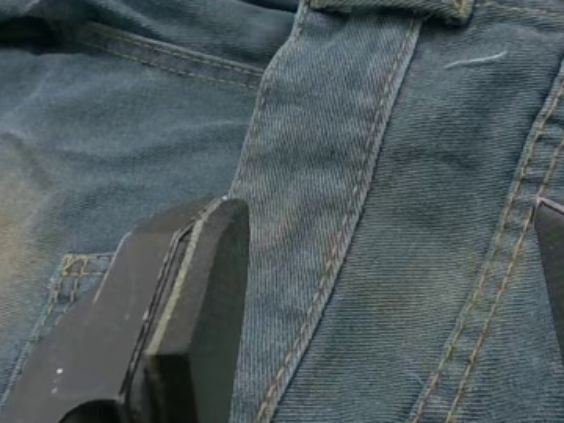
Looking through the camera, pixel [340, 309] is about 16.6 cm away.
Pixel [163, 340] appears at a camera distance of 6.2 cm.
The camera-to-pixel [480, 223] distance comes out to 17.1 cm.
